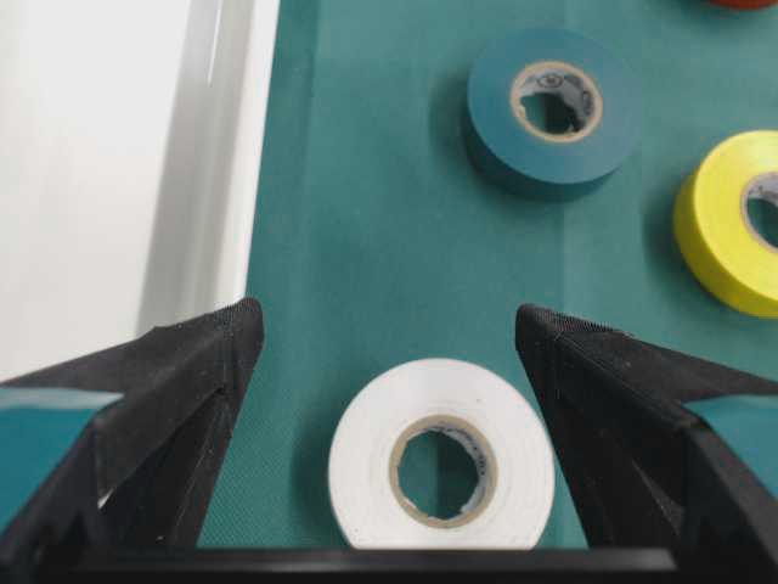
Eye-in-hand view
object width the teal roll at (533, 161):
7 centimeters.
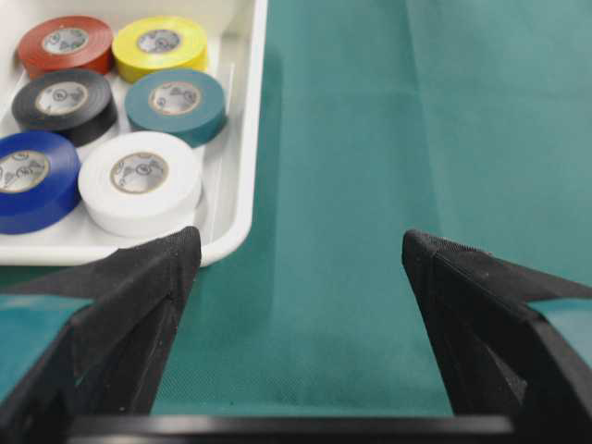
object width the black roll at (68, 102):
7 centimeters.
